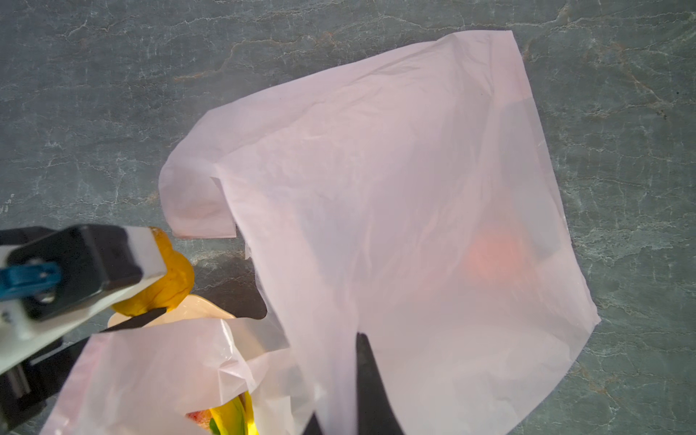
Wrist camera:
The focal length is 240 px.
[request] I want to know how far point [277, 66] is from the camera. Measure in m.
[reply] 0.34
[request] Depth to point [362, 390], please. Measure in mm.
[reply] 67
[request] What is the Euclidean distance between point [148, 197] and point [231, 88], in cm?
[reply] 19
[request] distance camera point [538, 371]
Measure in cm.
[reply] 27
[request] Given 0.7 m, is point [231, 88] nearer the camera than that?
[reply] Yes.
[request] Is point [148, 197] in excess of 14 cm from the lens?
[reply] Yes.
